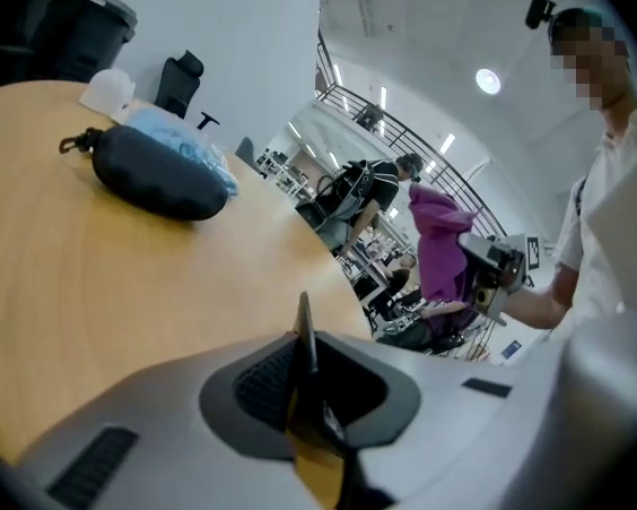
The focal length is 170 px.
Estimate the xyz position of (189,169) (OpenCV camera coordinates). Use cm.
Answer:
(-13.8, -9.2, 14.2)

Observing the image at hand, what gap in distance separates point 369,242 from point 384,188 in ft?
3.76

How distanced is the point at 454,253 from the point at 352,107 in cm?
545.0

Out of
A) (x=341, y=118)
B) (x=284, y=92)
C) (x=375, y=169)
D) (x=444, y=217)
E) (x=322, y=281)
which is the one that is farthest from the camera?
(x=341, y=118)

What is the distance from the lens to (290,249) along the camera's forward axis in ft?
1.28

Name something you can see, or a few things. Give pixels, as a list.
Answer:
- calculator [303, 328]

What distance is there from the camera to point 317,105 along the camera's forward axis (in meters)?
3.71

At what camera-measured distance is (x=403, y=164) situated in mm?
1116

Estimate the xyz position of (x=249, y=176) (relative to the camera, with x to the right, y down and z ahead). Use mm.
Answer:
(-266, -301, 587)

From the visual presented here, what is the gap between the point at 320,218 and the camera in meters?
1.22

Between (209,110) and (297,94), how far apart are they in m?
1.44

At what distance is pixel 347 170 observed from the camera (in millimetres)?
1097

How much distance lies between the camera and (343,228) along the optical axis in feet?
3.98

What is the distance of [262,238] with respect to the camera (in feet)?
1.04

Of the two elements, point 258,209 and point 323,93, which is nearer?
point 258,209

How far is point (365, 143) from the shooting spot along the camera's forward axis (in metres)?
3.59

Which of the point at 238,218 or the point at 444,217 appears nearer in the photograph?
the point at 444,217

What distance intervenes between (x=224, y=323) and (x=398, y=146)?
5.03 metres
